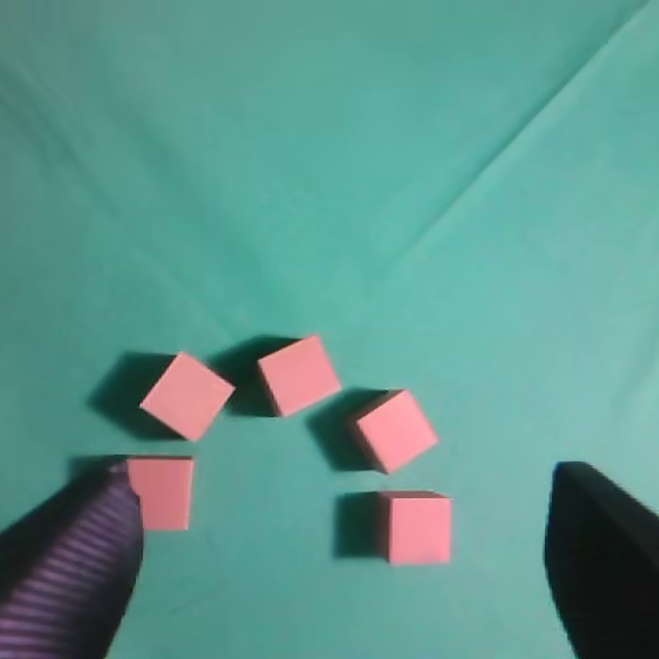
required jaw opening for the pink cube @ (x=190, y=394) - 3cm
